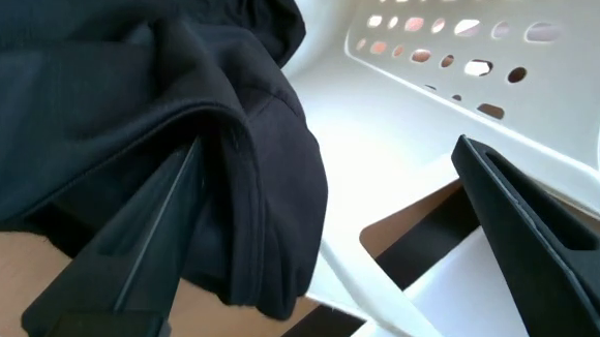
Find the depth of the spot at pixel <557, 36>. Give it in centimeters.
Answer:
Its depth is about 22.4cm.
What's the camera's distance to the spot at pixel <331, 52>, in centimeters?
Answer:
44.3cm, roughly.
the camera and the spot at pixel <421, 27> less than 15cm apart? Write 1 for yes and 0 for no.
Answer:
0
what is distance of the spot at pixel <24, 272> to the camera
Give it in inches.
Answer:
Estimated at 17.1in.
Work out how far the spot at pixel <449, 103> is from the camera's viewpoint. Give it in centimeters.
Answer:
Roughly 29.4cm.
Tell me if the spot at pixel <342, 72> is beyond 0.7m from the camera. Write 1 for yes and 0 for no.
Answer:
0
